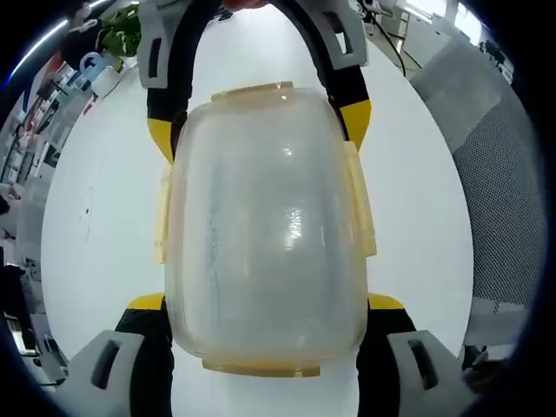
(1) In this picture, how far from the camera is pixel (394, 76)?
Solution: 20.0 cm
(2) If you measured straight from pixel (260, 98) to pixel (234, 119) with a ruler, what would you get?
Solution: 2.3 cm
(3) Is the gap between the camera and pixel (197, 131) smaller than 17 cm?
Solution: yes
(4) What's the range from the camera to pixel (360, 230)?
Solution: 8.1 cm
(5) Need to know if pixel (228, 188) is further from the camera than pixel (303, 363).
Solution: yes
